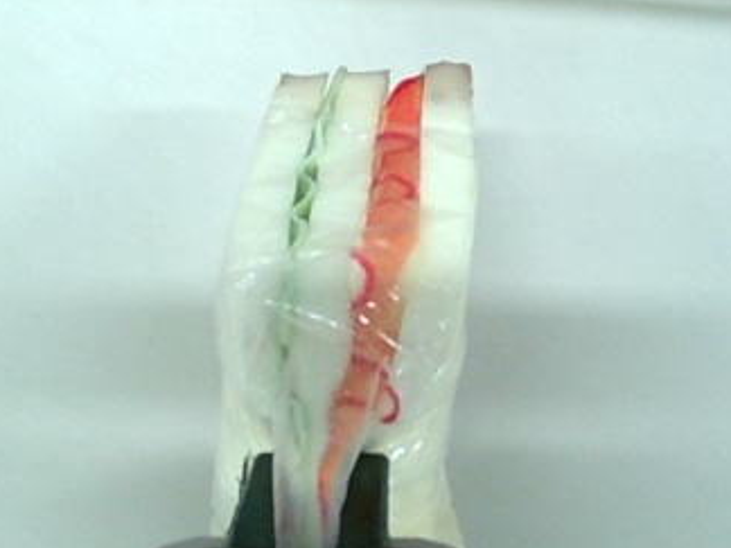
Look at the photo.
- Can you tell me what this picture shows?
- A gripper with dark fingertips is at the clear wrapping of a layered sandwich, seen against a plain white surface.
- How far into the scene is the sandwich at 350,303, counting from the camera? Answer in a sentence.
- Its depth is about 0.142 m.
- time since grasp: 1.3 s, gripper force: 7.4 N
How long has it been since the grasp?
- 1.3 s
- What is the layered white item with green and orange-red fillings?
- A wrapped sandwich
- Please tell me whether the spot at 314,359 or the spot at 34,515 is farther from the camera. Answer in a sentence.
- The spot at 34,515 is deeper.
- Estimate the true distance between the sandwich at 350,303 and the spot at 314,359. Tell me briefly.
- About 0.011 m.
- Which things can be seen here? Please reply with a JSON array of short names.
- ["sandwich", "clear plastic wrap", "dark gripper fingers", "white surface"]
